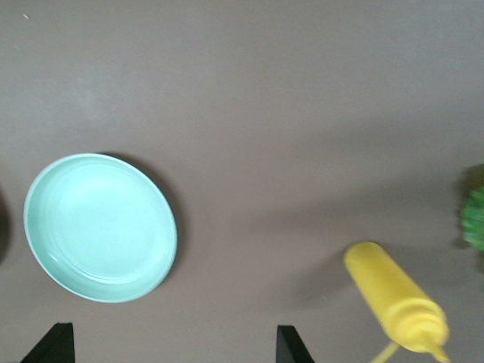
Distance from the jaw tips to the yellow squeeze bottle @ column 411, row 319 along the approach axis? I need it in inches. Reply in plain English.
About 4 in.
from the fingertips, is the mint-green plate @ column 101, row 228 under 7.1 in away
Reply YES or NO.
NO
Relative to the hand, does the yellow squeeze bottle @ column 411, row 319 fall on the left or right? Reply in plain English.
From what I can see, right.
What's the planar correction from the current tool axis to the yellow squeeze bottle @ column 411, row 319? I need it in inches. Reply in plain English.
You'd move 7 in to the right and 2 in down.
